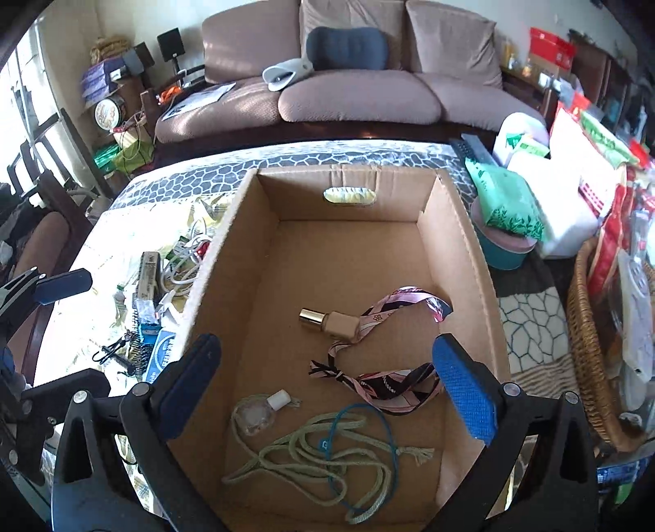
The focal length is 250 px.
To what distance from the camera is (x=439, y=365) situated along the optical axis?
0.100m

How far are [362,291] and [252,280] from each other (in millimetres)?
123

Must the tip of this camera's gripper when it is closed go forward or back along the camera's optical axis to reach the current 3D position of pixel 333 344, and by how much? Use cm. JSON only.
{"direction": "forward", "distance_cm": 11.1}

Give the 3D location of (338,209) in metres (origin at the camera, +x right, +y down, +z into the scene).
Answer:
(0.017, -0.070, 0.324)

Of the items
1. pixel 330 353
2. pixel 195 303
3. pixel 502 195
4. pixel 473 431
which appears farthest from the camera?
pixel 502 195

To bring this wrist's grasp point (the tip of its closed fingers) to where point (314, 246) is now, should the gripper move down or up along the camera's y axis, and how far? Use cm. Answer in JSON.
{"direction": "up", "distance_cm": 5.8}

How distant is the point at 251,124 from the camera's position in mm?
861

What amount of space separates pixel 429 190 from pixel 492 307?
0.555ft

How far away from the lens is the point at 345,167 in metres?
0.270

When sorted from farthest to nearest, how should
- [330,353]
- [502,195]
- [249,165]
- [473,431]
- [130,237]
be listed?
[249,165], [130,237], [502,195], [330,353], [473,431]

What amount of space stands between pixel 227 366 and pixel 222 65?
1.610 metres

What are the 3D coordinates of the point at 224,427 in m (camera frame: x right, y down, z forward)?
(-0.095, 0.153, 0.187)

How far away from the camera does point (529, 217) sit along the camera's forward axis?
233mm

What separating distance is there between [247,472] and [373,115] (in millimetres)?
1029

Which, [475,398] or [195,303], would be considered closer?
[475,398]

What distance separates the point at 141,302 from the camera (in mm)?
215

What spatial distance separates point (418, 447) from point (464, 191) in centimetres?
39.1

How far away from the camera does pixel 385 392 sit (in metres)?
0.202

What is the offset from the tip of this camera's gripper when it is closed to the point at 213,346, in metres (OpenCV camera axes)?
(-0.051, 0.001, -0.028)

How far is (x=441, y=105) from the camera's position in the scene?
2.567 feet

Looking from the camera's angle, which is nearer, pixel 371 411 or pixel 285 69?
pixel 371 411

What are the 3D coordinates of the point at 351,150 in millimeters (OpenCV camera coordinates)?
(52, -226, 469)

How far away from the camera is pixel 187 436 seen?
0.444 feet

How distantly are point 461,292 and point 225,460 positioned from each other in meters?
0.269

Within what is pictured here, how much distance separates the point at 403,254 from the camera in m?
0.301

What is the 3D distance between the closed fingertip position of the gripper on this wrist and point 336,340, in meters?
0.121

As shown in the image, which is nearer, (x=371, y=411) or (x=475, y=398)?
(x=475, y=398)
